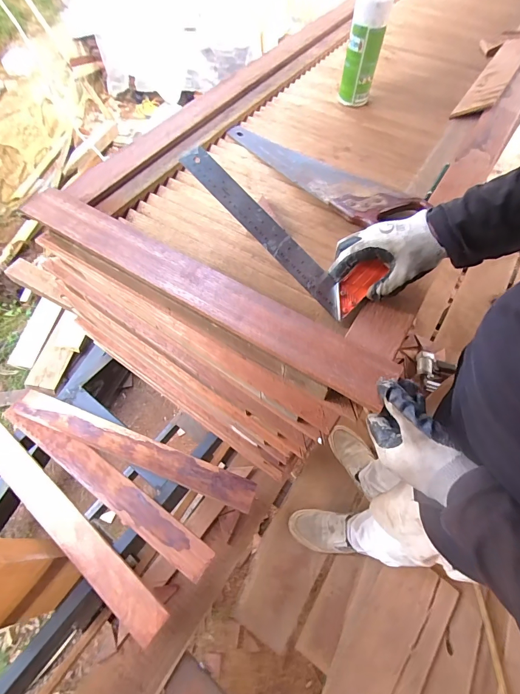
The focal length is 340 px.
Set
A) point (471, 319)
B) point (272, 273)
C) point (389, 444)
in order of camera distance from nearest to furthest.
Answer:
point (389, 444)
point (272, 273)
point (471, 319)

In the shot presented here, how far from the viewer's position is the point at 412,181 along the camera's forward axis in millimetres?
598

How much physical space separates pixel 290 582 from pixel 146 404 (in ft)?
4.541

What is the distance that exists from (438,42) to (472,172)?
62.1 centimetres

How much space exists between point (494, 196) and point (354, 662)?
110.9cm

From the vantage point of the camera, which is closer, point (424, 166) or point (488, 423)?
point (488, 423)

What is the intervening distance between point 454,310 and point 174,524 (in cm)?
131.9

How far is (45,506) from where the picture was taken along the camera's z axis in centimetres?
72.7

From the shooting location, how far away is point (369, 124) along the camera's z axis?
2.306ft

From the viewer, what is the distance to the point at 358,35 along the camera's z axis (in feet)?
2.055

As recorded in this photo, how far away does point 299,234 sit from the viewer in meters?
0.545

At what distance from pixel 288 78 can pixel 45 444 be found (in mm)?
1015

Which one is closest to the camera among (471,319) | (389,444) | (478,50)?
(389,444)

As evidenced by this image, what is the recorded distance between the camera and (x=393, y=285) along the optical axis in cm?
41.0

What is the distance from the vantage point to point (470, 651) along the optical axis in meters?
0.895

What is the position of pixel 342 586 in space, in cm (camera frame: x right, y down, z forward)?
(23.9, 69.6, 98.0)

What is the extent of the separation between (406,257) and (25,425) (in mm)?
879

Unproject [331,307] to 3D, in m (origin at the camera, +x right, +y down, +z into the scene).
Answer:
(0.093, -0.052, 0.438)

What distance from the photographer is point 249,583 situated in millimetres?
967

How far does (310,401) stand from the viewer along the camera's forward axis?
43.5cm

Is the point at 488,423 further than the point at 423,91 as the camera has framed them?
No

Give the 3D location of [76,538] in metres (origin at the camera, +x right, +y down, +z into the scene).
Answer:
(-0.376, 0.392, 0.693)

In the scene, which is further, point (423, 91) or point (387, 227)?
point (423, 91)
